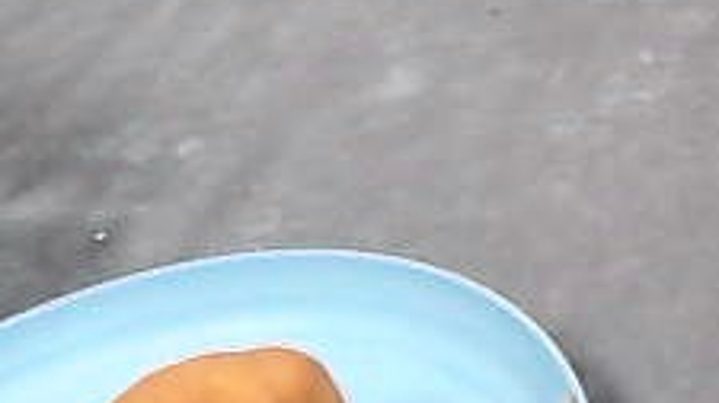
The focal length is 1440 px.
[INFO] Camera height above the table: 21.7 centimetres
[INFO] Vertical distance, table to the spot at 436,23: 0.0 centimetres
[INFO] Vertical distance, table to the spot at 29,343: 2.2 centimetres
